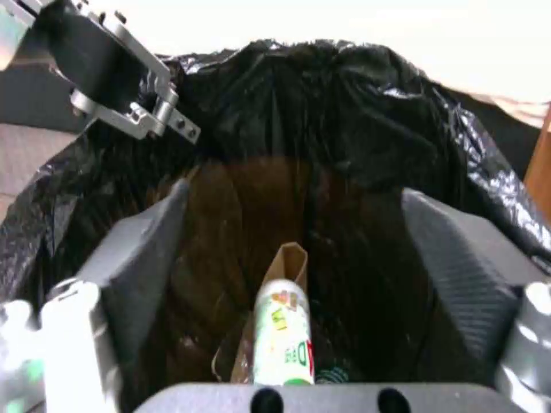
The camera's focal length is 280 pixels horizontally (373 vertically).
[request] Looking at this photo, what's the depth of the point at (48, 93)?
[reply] 547 mm
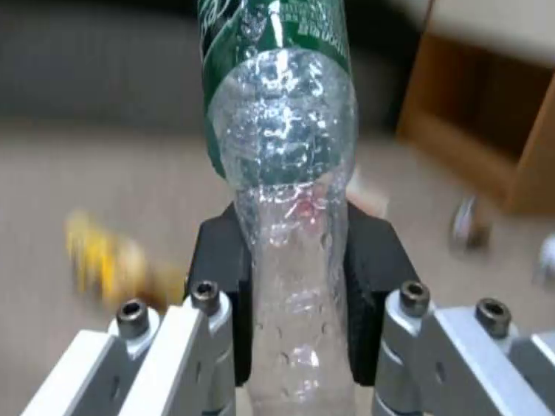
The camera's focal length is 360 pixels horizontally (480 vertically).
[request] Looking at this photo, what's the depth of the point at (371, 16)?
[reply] 968 mm
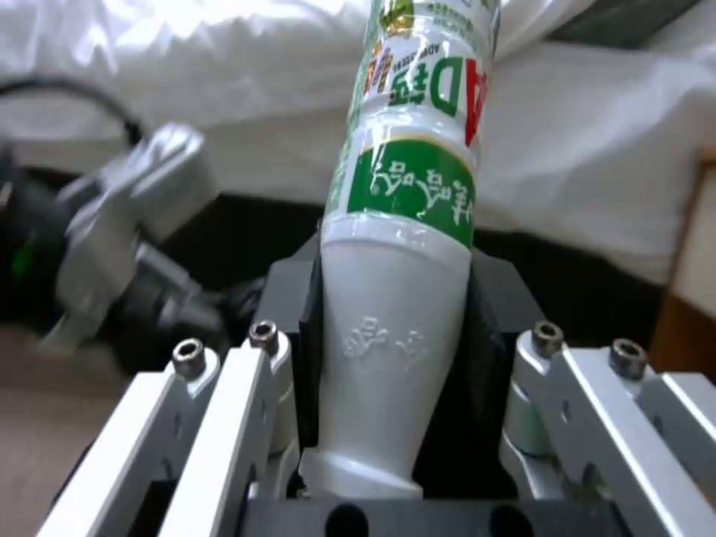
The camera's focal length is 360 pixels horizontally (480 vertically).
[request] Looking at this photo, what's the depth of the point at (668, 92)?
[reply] 484 mm
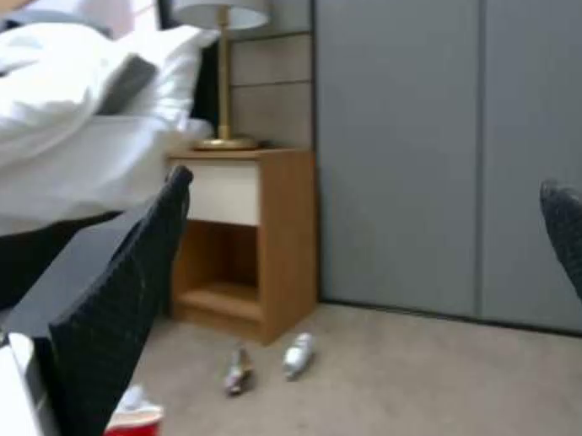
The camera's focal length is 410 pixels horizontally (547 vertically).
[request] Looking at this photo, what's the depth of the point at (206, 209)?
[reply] 1308 mm
